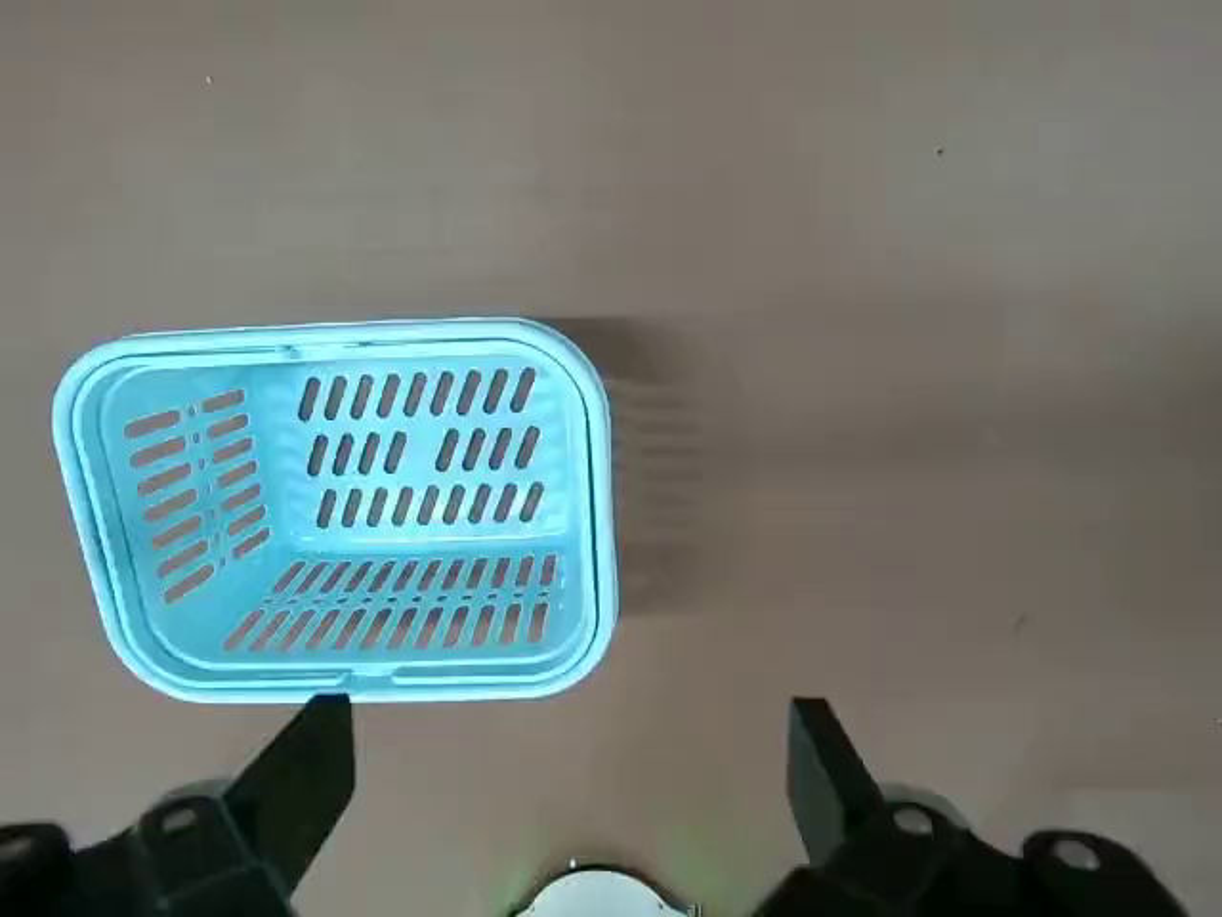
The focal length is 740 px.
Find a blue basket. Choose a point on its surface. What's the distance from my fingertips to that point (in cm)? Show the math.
Where the fingertips would meet: at (575, 709), depth ≈ 15.6 cm
Blue basket: at (363, 511), depth ≈ 62.7 cm
Ahead = object depth - fingertip depth = 62.7 - 15.6 = 47.1 cm
Right of the fingertips ≈ -20.4 cm
Down from the fingertips ≈ -1.5 cm
Distance = √(ahead² + right² + down²) = √(47.1² + (-20.4)² + (-1.5)²) = 51.3 cm
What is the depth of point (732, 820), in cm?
70.7
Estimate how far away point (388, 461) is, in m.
0.613
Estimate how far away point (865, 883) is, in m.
0.080
